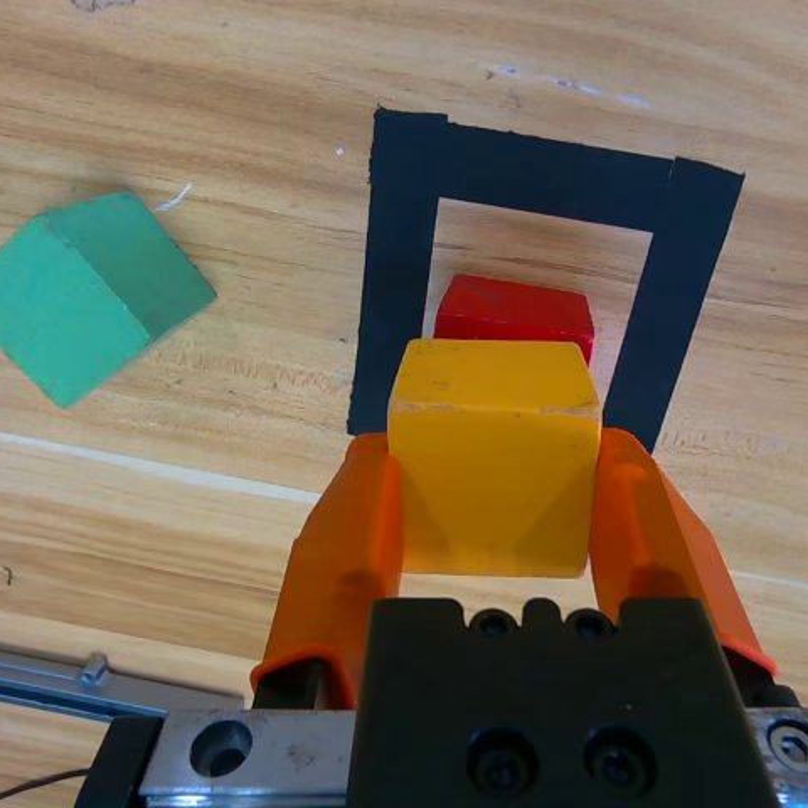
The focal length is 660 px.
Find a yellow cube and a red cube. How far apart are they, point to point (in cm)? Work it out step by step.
Yellow cube: at (495, 455), depth: about 12.8 cm
Red cube: at (512, 313), depth: about 17.2 cm
Gap in the image plane: about 3.5 cm
Depth gap = 17.2 - 12.8 = 4.4 cm
Total distance = sqrt(gap in the image plane^2 + depth gap^2) = sqrt(3.5^2 + 4.4^2) = 5.6 cm
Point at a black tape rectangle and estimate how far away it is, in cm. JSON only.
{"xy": [406, 270], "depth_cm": 20.0}
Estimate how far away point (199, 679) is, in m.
0.29
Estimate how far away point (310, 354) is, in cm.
21.5
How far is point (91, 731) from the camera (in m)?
0.31
